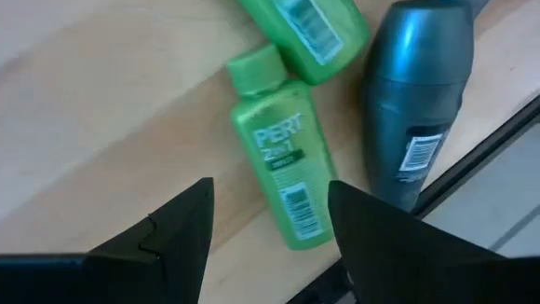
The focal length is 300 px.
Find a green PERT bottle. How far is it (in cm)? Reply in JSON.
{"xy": [279, 168], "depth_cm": 13.3}
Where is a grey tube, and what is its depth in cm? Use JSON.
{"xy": [414, 90], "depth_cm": 13.1}
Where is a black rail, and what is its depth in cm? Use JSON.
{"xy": [493, 145], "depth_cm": 21.7}
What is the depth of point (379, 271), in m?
0.074
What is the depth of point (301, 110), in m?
0.130
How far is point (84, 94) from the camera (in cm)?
12.3
